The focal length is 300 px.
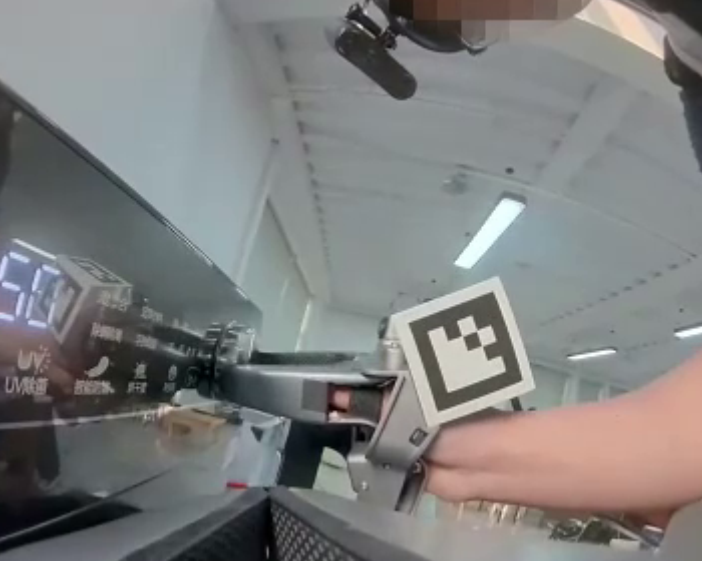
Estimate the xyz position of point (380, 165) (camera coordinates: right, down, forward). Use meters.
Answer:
(0.268, -0.981, 2.649)

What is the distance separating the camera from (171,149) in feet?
3.558

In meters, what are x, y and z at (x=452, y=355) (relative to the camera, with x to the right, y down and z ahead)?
(0.057, 0.040, 0.167)

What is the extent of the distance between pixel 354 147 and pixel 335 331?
141.71 inches

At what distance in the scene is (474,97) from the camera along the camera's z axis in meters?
1.852

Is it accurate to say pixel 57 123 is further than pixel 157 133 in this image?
No

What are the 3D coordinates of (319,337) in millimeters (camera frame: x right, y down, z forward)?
(-534, 1016, 5369)

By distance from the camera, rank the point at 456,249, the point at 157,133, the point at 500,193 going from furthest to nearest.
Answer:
the point at 456,249, the point at 500,193, the point at 157,133

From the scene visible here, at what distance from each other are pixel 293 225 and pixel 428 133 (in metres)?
1.718

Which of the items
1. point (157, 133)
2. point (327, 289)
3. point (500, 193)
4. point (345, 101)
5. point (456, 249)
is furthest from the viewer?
point (327, 289)

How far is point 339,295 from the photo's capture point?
546.8 cm

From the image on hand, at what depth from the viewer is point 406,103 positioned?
2003 mm

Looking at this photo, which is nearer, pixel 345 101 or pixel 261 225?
pixel 345 101

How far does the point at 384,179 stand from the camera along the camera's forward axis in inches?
110.84

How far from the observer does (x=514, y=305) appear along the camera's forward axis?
4704 mm

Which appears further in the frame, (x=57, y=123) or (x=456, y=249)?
(x=456, y=249)

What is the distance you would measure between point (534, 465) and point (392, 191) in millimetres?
2968

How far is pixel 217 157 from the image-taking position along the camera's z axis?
1465mm

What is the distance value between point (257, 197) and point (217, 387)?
6.830 feet

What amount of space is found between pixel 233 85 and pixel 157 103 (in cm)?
66.7

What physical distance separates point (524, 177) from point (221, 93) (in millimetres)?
2207

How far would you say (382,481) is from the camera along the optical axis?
0.541ft

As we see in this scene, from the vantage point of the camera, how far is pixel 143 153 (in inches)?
36.44
